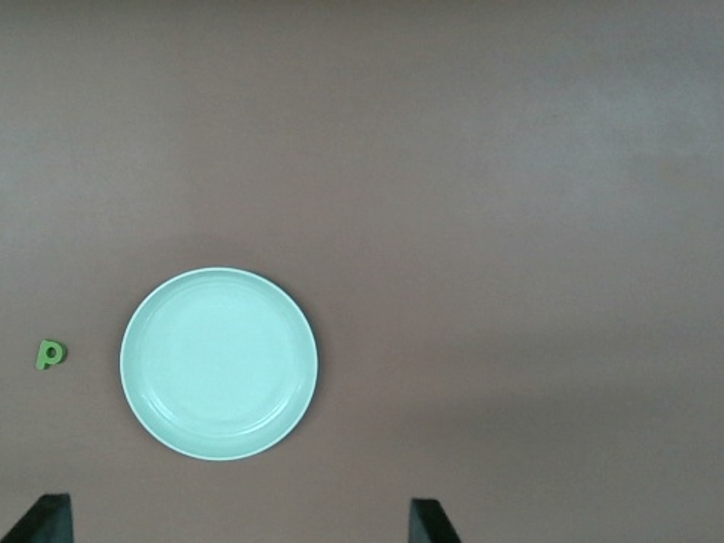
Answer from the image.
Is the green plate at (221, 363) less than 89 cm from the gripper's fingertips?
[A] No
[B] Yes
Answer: [B] Yes
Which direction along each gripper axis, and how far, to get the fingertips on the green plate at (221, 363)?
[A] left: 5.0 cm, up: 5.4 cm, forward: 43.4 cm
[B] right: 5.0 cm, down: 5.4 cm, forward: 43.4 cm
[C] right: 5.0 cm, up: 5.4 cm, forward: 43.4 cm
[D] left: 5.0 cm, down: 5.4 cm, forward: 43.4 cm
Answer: [D] left: 5.0 cm, down: 5.4 cm, forward: 43.4 cm
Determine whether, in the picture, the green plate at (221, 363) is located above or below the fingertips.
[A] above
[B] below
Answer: [A] above
